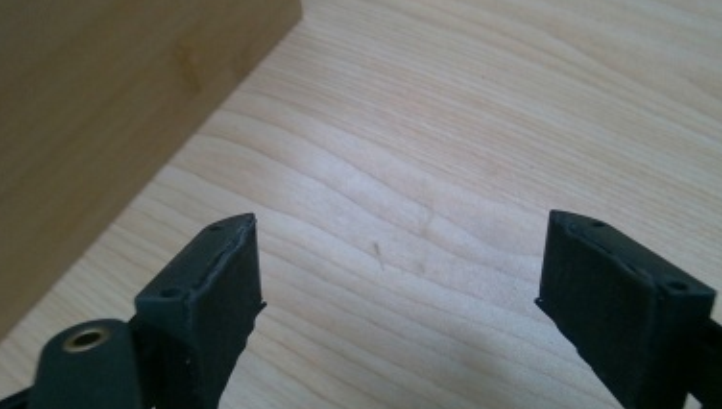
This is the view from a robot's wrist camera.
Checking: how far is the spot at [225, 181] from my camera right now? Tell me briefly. The spot at [225, 181] is at a depth of 154 mm.
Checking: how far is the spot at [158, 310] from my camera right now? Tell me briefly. The spot at [158, 310] is at a depth of 64 mm.
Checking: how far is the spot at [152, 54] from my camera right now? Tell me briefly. The spot at [152, 54] is at a depth of 135 mm.
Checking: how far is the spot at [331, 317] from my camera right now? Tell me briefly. The spot at [331, 317] is at a depth of 128 mm.
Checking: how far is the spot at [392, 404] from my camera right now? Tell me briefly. The spot at [392, 404] is at a depth of 115 mm.
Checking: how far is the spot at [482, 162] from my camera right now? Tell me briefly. The spot at [482, 162] is at a depth of 156 mm.
